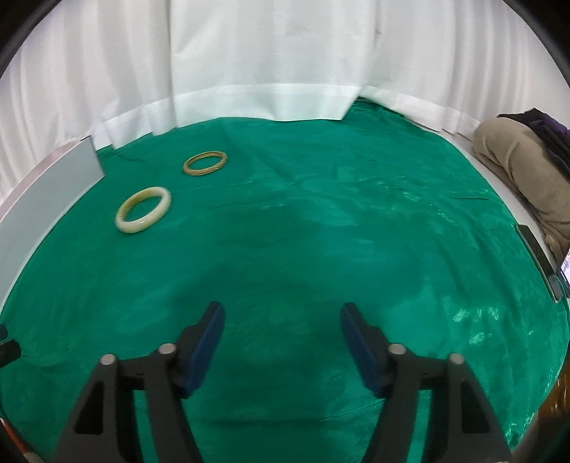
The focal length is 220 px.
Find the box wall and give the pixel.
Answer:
(42,192)

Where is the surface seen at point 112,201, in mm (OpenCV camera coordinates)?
(-261, -66, 259)

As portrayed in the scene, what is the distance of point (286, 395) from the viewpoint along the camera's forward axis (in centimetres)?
11.0

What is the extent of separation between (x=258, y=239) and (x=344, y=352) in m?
0.118

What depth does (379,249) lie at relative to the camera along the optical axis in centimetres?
18.3

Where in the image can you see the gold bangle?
[205, 163]

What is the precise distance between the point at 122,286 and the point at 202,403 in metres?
0.128

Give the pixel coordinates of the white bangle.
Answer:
[143,209]

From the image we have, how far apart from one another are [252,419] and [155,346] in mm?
84

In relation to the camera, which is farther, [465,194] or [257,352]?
[465,194]

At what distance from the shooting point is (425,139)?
0.360 m

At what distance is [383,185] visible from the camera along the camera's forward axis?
0.816ft

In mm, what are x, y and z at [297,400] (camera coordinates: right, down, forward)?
(9, 94, 107)

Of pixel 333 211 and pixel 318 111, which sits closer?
pixel 333 211

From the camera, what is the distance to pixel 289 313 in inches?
5.78

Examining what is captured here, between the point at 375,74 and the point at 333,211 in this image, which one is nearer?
the point at 333,211

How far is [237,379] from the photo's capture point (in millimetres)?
116

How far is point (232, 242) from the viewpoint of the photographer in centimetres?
19.1

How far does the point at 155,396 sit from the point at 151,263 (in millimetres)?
159

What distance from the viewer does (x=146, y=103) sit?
1.234 ft
